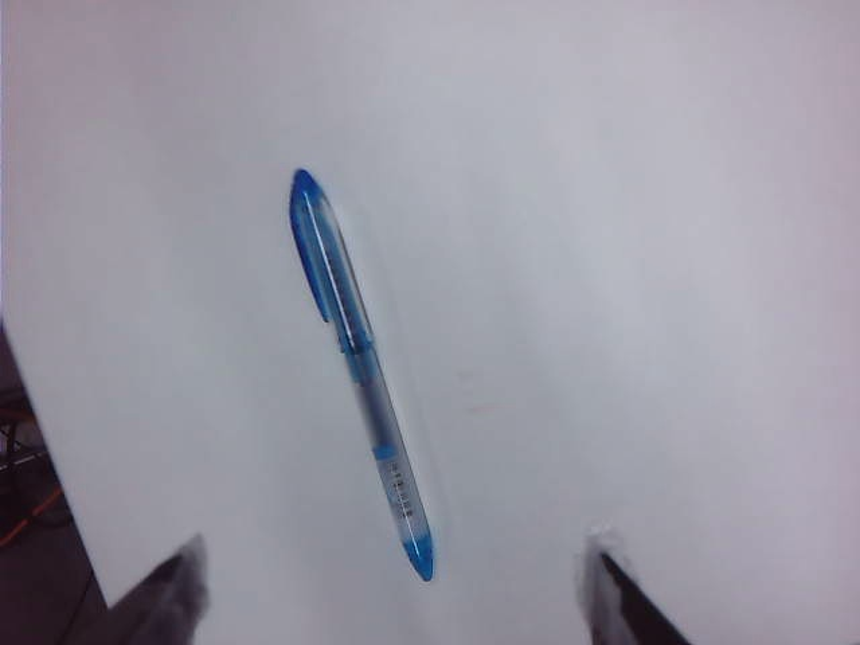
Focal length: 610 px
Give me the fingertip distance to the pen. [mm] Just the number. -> 127
